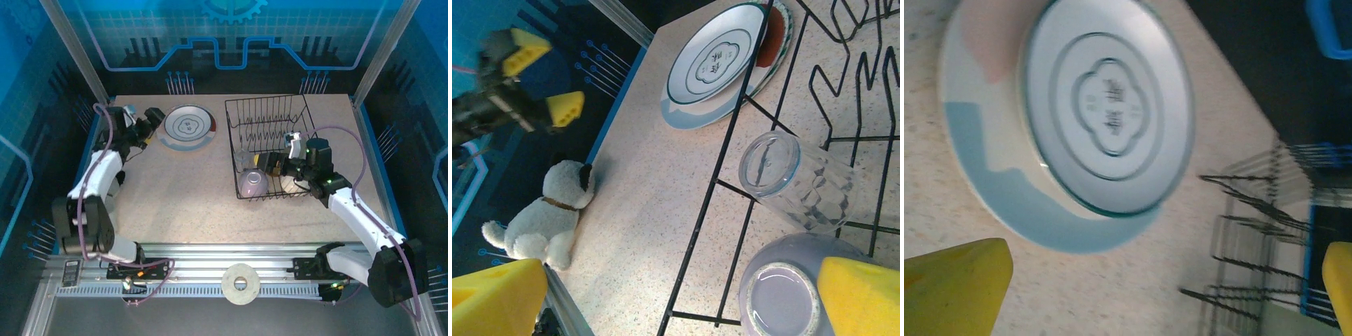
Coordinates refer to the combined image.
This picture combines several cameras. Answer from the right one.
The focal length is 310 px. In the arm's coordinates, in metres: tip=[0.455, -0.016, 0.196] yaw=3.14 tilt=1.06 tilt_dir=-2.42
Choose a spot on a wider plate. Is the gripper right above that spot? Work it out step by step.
Wider plate: at (1009, 199)
Spot straight below the gripper: (947, 218)
Gap right in the picture ~ 0.027 m
Gap up in the picture ~ 0.012 m
Picture right, in the arm's axes = (cos(yaw), sin(yaw)) = (cos(3.14), sin(3.14)) = (-1.000, 0.002)
Picture up, in the arm's axes = (-sin(yaw), cos(yaw)) = (-0.002, -1.000)
Move = gap right * picture right + gap up * picture up = 0.027 * (-1.000, 0.002) + 0.012 * (-0.002, -1.000) = (-0.027, -0.012) m
Target = tip + move = (0.455, -0.016) + (-0.027, -0.012) = (0.428, -0.028) m
Distance to move = sqrt((-0.027)**2 + (-0.012)**2) = 0.030 m
Lined up (within 0.02 m)? 0.030 >= 0.02, so no
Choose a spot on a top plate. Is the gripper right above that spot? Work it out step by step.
Top plate: at (1109, 103)
Spot straight below the gripper: (947, 218)
Gap right in the picture ~ 0.109 m
Gap up in the picture ~ 0.096 m
Picture right, in the arm's axes = (cos(yaw), sin(yaw)) = (cos(3.14), sin(3.14)) = (-1.000, 0.002)
Picture up, in the arm's axes = (-sin(yaw), cos(yaw)) = (-0.002, -1.000)
Move = gap right * picture right + gap up * picture up = 0.109 * (-1.000, 0.002) + 0.096 * (-0.002, -1.000) = (-0.109, -0.096) m
Target = tip + move = (0.455, -0.016) + (-0.109, -0.096) = (0.346, -0.112) m
Distance to move = sqrt((-0.109)**2 + (-0.096)**2) = 0.145 m
Lined up (within 0.02 m)? 0.145 >= 0.02, so no
